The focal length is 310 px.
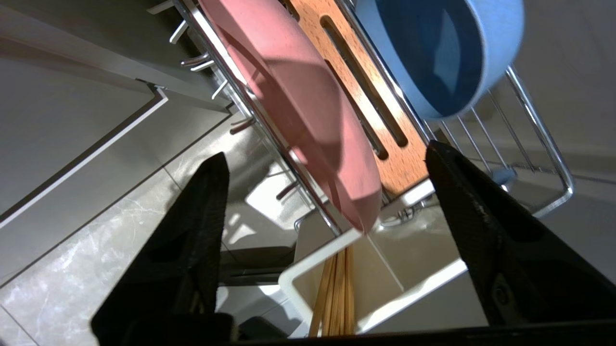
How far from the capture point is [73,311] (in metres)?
0.873

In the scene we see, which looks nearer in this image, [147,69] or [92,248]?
[147,69]

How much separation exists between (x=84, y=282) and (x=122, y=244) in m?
0.157

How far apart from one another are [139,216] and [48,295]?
13.90 inches

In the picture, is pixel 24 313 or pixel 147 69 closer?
pixel 147 69

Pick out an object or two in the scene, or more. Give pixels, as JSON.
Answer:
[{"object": "slotted wooden strip", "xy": [380, 120]}, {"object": "pale-pink plate", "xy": [308, 101]}, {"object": "light-blue bowl", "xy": [438, 53]}]

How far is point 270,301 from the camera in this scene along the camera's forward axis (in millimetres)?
613

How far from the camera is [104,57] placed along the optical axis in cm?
26.6

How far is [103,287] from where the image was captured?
0.866m

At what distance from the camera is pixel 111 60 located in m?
0.277

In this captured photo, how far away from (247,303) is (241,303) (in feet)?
0.039

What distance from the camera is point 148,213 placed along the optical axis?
0.842 metres

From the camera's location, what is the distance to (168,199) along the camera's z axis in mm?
846

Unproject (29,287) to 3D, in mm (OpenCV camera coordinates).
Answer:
(-780, 310, 869)

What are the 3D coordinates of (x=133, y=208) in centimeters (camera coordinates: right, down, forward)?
(-47.1, 8.6, 84.0)

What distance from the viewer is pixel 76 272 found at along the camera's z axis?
2.815 ft

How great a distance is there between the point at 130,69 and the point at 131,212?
0.643 meters
